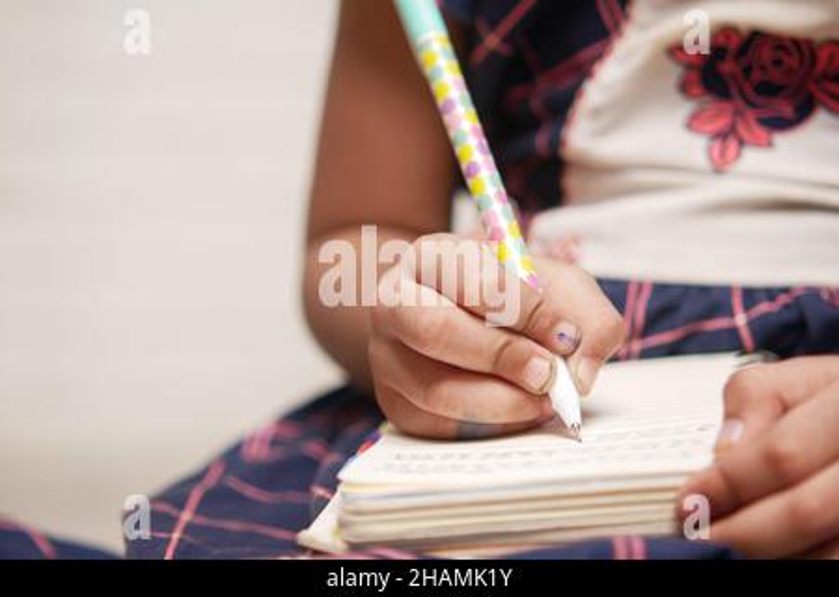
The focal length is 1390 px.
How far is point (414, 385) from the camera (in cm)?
39.6
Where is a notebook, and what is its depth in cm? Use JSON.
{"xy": [537, 471], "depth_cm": 34.3}
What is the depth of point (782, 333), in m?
0.45
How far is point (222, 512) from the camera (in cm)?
46.3
